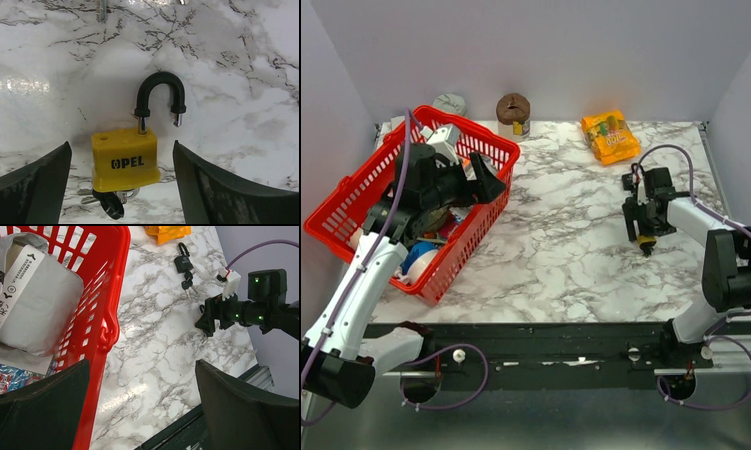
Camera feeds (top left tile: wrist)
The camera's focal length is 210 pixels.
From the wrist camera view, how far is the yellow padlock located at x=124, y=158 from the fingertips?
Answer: ~0.5in.
